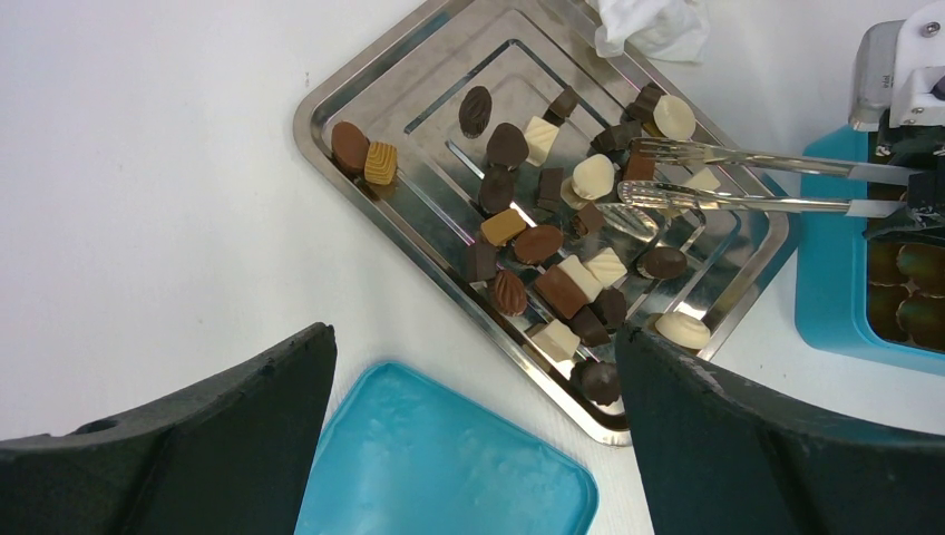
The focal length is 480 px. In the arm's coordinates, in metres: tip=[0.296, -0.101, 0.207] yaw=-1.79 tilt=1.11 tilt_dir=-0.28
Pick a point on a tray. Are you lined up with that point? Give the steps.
Tray: pixel (506, 45)
Going straight down, the gripper lands at: (443, 356)
Offset right in the image ≈ 0.048 m
Offset up in the image ≈ 0.249 m
Image right, in the arm's axes = (cos(yaw), sin(yaw)) = (cos(-1.79), sin(-1.79)) = (-0.217, -0.976)
Image up, in the arm's axes = (-sin(yaw), cos(yaw)) = (0.976, -0.217)
Move = offset right * image right + offset up * image up = 0.048 * (-0.217, -0.976) + 0.249 * (0.976, -0.217) = (0.233, -0.101) m
Target = tip + move = (0.296, -0.101) + (0.233, -0.101) = (0.529, -0.202) m
Distance to move = sqrt(0.233^2 + (-0.101)^2) = 0.254 m
Lined up (within 0.02 m)? 0.254 >= 0.02, so no
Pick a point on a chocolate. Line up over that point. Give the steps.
Chocolate: pixel (477, 100)
Going straight down, the gripper lands at: (443, 356)
Offset right in the image ≈ 0.023 m
Offset up in the image ≈ 0.191 m
Image right, in the arm's axes = (cos(yaw), sin(yaw)) = (cos(-1.79), sin(-1.79)) = (-0.217, -0.976)
Image up, in the arm's axes = (-sin(yaw), cos(yaw)) = (0.976, -0.217)
Move = offset right * image right + offset up * image up = 0.023 * (-0.217, -0.976) + 0.191 * (0.976, -0.217) = (0.181, -0.064) m
Target = tip + move = (0.296, -0.101) + (0.181, -0.064) = (0.477, -0.165) m
Distance to move = sqrt(0.181^2 + (-0.064)^2) = 0.192 m
Already lined up (within 0.02 m)? 0.192 >= 0.02, so no
